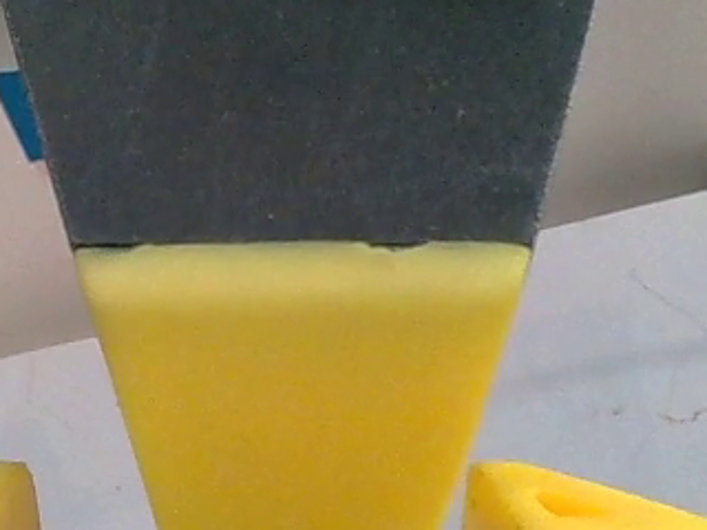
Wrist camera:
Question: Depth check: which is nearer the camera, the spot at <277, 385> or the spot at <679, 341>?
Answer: The spot at <277, 385>

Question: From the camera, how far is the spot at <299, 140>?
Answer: Approximately 71 mm

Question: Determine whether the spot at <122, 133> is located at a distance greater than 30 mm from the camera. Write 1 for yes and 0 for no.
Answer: 1

